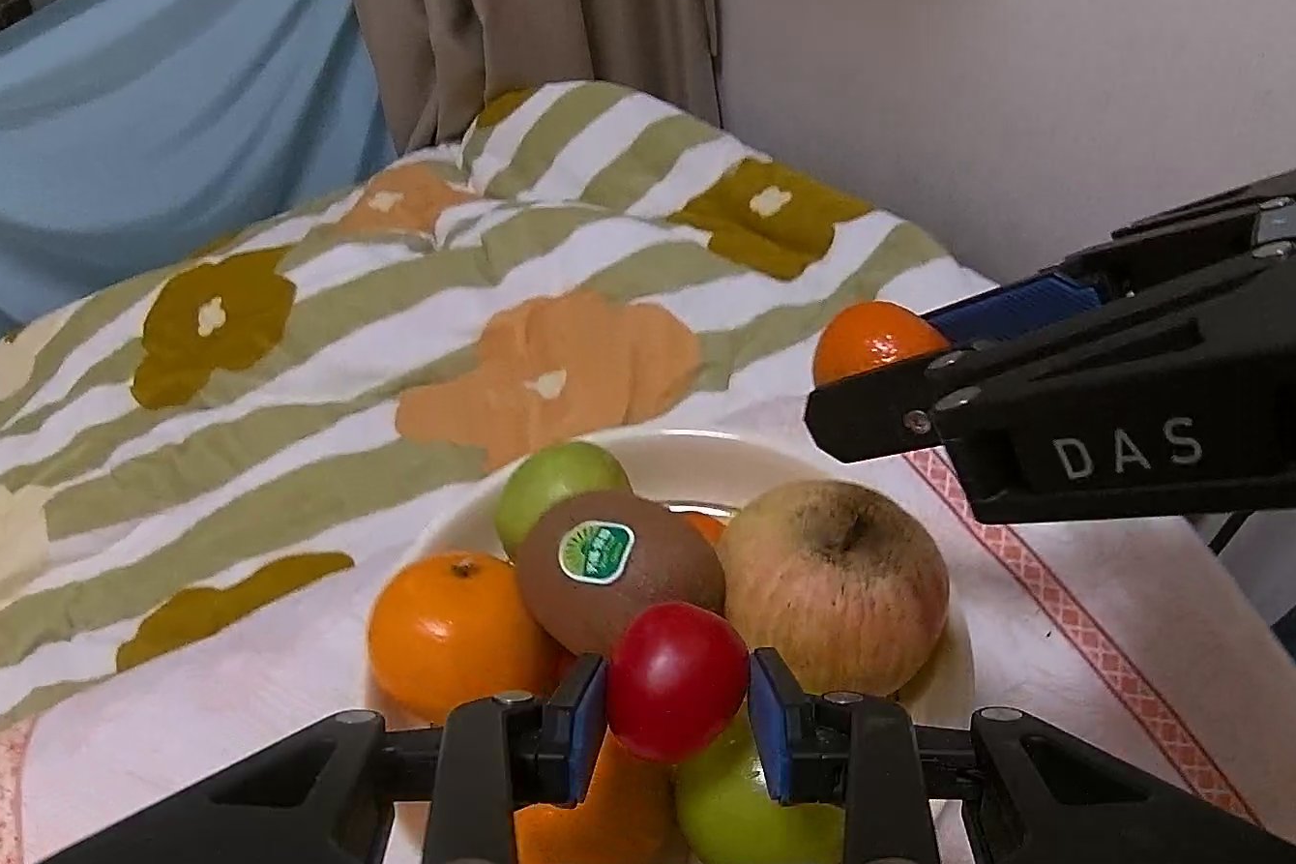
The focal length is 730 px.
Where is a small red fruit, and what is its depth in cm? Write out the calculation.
Location: (680, 666)
Edges: (637, 757), (710, 611)
Size in pixels = √((710 - 637)² + (757 - 611)²) = 163 px
Real size ≈ 3.3 cm
Depth = focal length × real size / size in pixels = 730 × 3.3 / 163 = 14.8 cm
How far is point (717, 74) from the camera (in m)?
1.24
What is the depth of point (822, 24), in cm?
94.2
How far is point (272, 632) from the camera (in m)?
0.28
